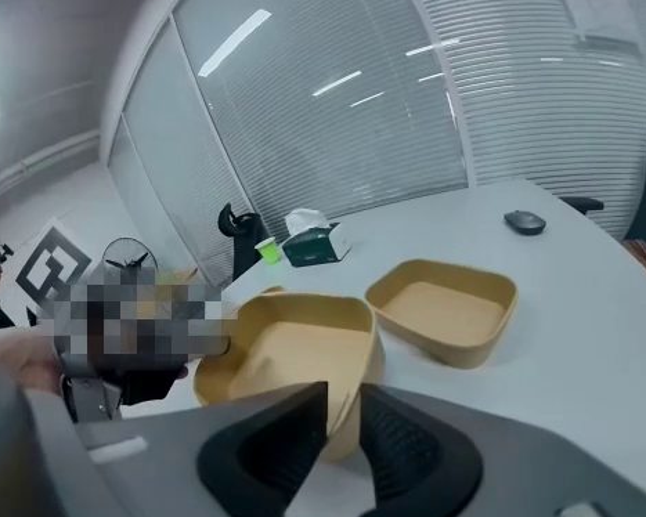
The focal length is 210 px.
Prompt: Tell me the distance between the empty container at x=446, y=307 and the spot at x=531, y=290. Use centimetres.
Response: 11.6 centimeters.

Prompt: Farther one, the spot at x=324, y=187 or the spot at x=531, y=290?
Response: The spot at x=324, y=187.

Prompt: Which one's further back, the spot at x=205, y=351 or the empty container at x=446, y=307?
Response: The empty container at x=446, y=307.

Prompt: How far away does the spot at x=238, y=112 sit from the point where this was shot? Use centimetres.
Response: 93.0 centimeters.

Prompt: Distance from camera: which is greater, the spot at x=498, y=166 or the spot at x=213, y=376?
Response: The spot at x=498, y=166.

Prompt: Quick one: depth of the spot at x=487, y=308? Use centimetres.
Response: 19.8 centimeters.

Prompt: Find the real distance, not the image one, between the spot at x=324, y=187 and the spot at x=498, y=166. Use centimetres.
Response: 70.4 centimeters.

